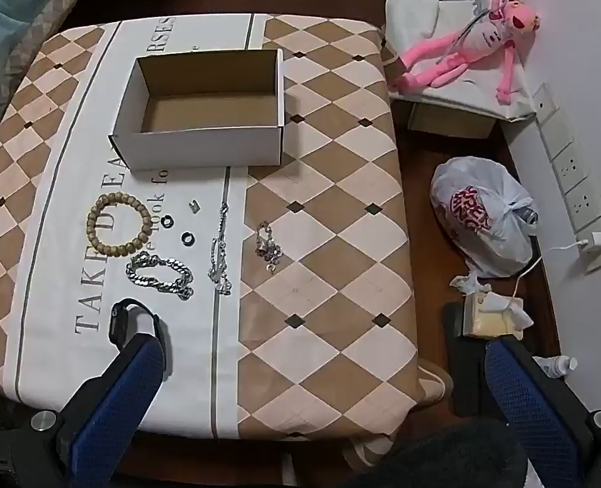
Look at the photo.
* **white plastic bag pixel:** <489, 221>
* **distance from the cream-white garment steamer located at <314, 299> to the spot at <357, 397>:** not visible
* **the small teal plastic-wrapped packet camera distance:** not in the image
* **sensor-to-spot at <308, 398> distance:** 33.9 cm
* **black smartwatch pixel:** <126, 316>
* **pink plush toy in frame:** yes
